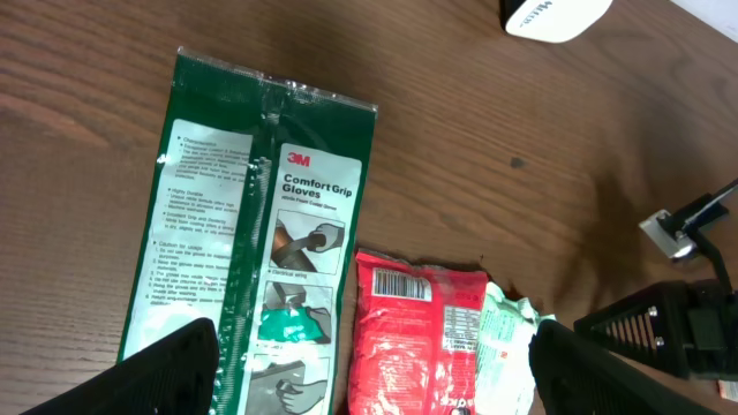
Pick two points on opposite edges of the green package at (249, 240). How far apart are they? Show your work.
Real span ≈ 13.3 cm
Edge pixels: (147, 221), (349, 260)
Span in the image = √((349 − 147)² + (260 − 221)²) = 206 px
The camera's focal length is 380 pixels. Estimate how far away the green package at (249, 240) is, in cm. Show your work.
Distance = focal length × real span ÷ span in the image = 380 × 13.3 ÷ 206 = 24.5 cm
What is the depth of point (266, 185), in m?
0.251
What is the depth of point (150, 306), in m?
0.223
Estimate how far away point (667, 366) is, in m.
0.257
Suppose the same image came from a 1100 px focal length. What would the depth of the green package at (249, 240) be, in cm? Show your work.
Distance = focal length × real span ÷ span in the image = 1100 × 13.3 ÷ 206 = 71.0 cm
